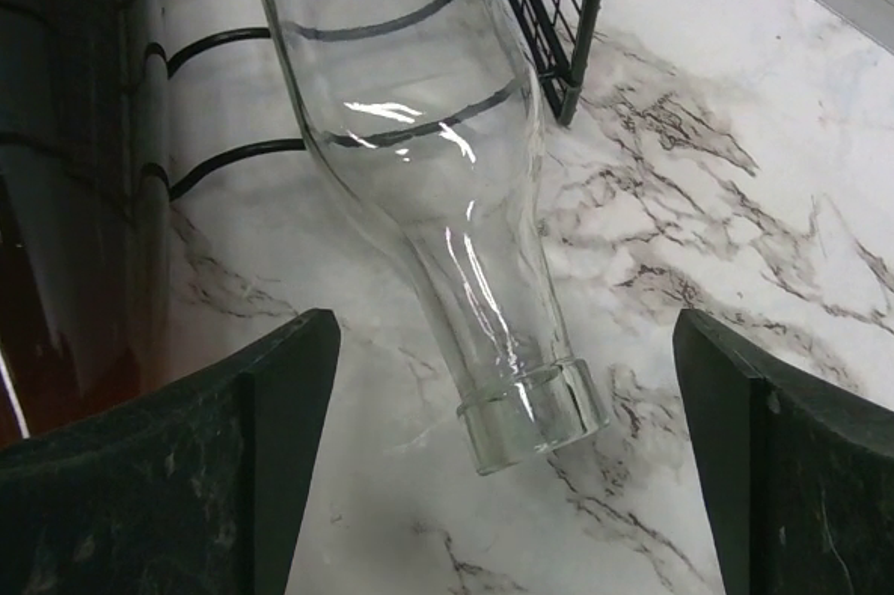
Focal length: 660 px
<question>remaining end effector advance to the dark bottle at (27, 74)?</question>
<answer>1.4 inches</answer>
<question>is the gripper right of the dark bottle at (27, 74)
(yes/no)</question>
<answer>yes</answer>
